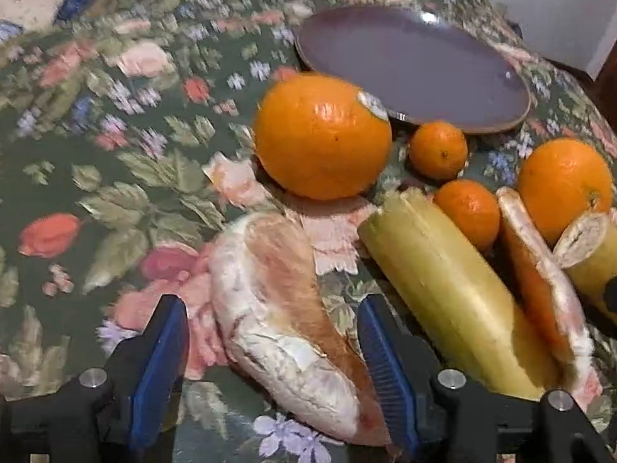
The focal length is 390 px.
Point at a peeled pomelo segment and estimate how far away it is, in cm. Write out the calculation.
Pixel: (267, 297)
Opposite edges: (235, 365), (332, 322)
Apparent span = sqrt((332 - 235)^2 + (365 - 322)^2) = 106 px
Actual span ≈ 3.2 cm
Depth = focal length * actual span / apparent span = 390 * 3.2 / 106 = 11.8 cm
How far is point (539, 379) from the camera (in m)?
0.099
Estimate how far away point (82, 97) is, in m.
0.205
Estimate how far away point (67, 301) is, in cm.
13.0
